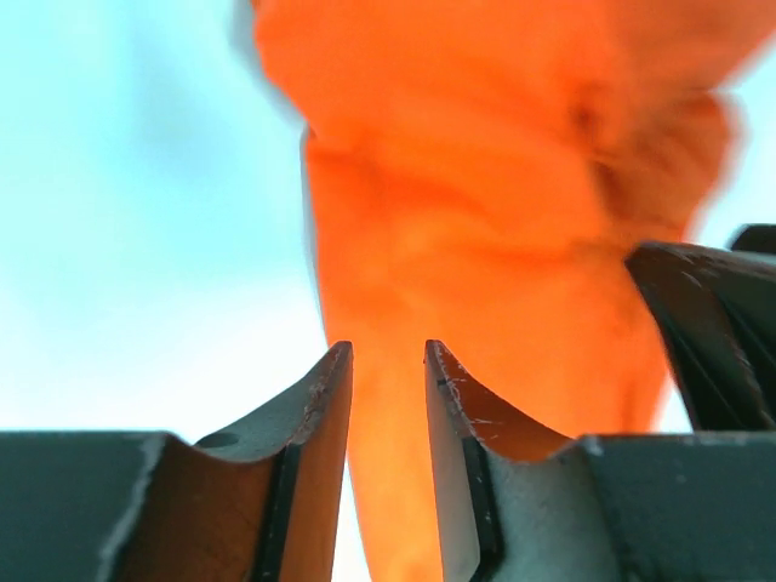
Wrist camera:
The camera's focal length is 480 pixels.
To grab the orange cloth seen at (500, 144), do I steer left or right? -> I'd say right.
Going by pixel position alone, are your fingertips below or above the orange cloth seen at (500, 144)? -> The fingertips appear below the orange cloth seen at (500, 144) in the photo.
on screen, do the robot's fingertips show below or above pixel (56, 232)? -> In the photo, the robot's fingertips are below pixel (56, 232).
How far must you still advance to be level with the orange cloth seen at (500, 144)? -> Approx. 7.4 centimetres.
